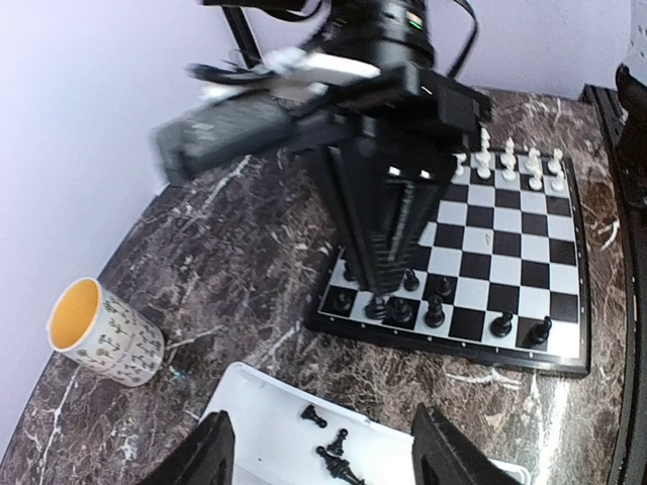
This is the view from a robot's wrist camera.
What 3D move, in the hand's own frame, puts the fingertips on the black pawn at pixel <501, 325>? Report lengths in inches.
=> Right: 6.2 inches, down: 3.3 inches, forward: 5.9 inches
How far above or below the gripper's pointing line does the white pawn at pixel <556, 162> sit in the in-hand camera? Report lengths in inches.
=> Up: 1.5 inches
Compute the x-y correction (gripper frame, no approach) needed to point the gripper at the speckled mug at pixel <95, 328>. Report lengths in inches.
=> Left: 8.4 inches, down: 4.0 inches
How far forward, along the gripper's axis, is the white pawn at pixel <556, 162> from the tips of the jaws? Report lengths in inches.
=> Approximately 11.8 inches
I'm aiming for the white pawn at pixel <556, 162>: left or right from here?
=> Right
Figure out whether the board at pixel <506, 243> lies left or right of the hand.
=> Right
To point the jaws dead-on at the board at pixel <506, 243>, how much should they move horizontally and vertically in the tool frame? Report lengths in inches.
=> Right: 7.6 inches, down: 1.7 inches
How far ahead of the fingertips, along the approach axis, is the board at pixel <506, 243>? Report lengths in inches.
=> Approximately 9.2 inches
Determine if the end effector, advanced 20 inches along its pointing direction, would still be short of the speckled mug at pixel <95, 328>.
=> No
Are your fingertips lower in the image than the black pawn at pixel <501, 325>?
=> Yes
